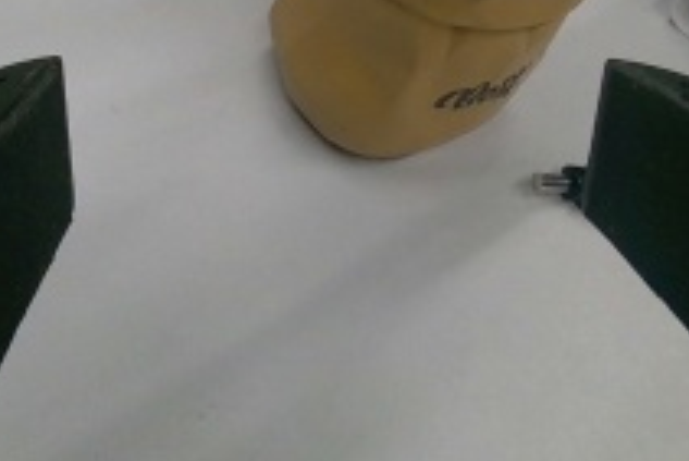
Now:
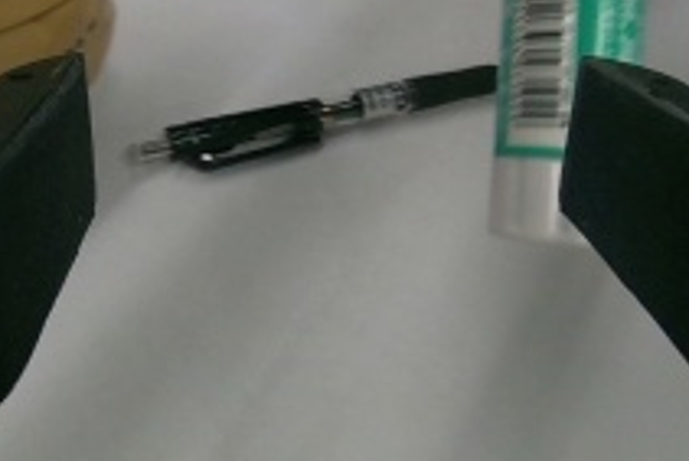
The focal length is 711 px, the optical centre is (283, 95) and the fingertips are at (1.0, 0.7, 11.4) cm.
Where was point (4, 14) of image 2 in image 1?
[519, 16]
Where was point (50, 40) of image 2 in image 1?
[520, 54]
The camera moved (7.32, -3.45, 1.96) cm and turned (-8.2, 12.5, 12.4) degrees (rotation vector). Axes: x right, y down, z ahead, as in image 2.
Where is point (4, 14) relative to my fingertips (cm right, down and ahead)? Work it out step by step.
Same point in image 1: (519, 16)
Lens distortion: small
With the camera's turn undone = (519, 16) rotated by (8.2, -12.5, -12.4) degrees = (329, -115)
Shift in x = 329 − 4 = 325 px
Pixels from centre = 329 − 283 = 46 px
Depth = (focal length × move right − pixels from centre × move ahead) ÷ shift = (711 × 7.32 − 46 × 1.96) ÷ 325 = (5204.52 − 90.16) ÷ 325 = 5114.36 ÷ 325 = 15.7 cm
Right of the camera = (x − centre x) × depth ÷ focal length = (4 − 283) × 15.7 ÷ 711 = -6.2 cm
Down from the camera = (y − centre y) × depth ÷ focal length = (14 − 95) × 15.7 ÷ 711 = -1.8 cm
Offset = (right, down, depth) − fingertips = (-6.2, -1.8, 15.7) − (1.0, 0.7, 11.4) = (-7.2, -2.5, 4.3) cm
Would the fingertips close on that exact spot? no
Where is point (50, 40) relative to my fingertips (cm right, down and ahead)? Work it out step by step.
Same point in image 1: (520, 54)
Lens distortion: small
With the camera's turn undone = (520, 54) rotated by (8.2, -12.5, -12.4) degrees = (337, -78)
Shift in x = 337 − 50 = 287 px
Pixels from centre = 337 − 283 = 54 px
Depth = (focal length × move right − pixels from centre × move ahead) ÷ shift = (711 × 7.32 − 54 × 1.96) ÷ 287 = (5204.52 − 105.84) ÷ 287 = 5098.68 ÷ 287 = 17.8 cm
Right of the camera = (x − centre x) × depth ÷ focal length = (50 − 283) × 17.8 ÷ 711 = -5.8 cm
Down from the camera = (y − centre y) × depth ÷ focal length = (40 − 95) × 17.8 ÷ 711 = -1.4 cm
Offset = (right, down, depth) − fingertips = (-5.8, -1.4, 17.8) − (1.0, 0.7, 11.4) = (-6.8, -2.1, 6.4) cm
Would the fingertips close on that exact spot? no
